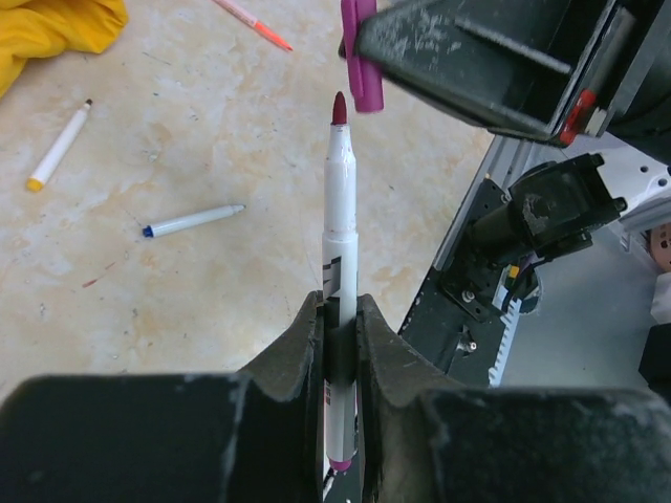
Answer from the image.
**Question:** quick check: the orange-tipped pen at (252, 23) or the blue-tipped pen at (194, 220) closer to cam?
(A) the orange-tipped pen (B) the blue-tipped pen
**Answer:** B

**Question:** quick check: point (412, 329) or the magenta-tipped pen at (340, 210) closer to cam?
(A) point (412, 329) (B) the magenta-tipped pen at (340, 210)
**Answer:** B

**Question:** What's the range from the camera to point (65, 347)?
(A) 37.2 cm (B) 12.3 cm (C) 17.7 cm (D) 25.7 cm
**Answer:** D

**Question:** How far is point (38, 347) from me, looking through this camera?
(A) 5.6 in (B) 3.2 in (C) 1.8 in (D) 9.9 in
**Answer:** D

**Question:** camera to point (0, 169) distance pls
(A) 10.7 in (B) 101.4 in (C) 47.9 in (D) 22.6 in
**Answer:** A

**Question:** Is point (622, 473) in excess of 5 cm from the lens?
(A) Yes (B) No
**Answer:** B

